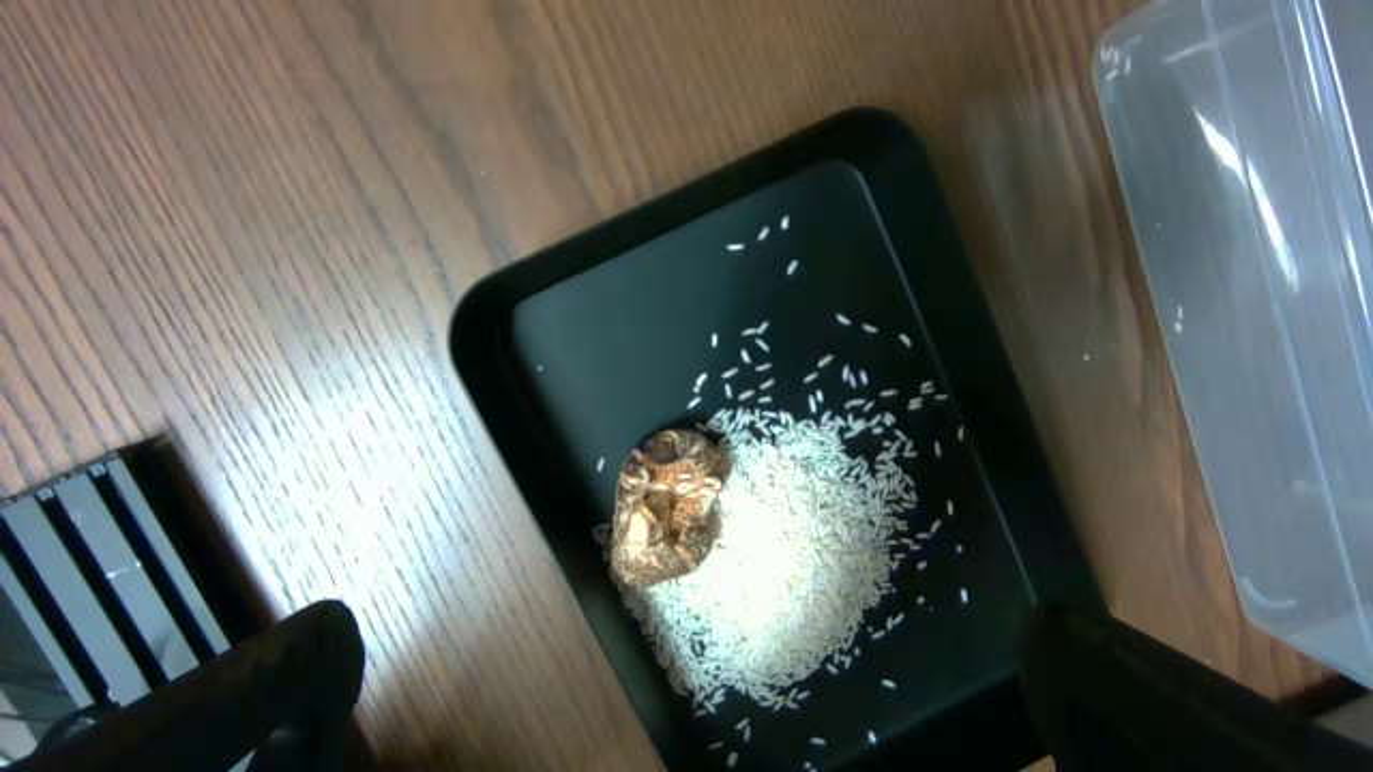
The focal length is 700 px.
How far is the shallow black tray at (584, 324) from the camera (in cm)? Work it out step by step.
Physical size ~ 19.5 cm
Opposite edges: (580, 601), (1020, 397)
Apparent size = sqrt((1020 - 580)**2 + (601 - 397)**2) = 485 px
Distance from the camera = focal length * physical size / apparent size = 700 * 19.5 / 485 = 28.1 cm
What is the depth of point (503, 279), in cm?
25.6
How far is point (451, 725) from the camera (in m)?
0.30
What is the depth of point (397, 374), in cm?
27.9
